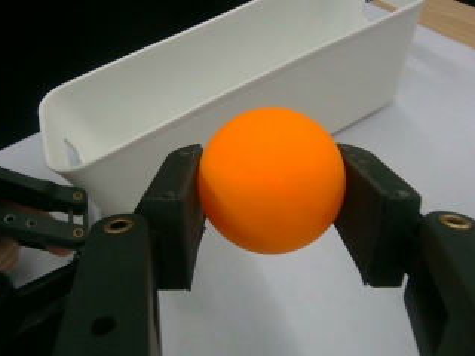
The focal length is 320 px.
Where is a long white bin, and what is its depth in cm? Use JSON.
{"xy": [115, 101], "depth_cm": 26.4}
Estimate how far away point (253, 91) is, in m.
0.205
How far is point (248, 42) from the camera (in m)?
0.284
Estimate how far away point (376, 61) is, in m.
0.241
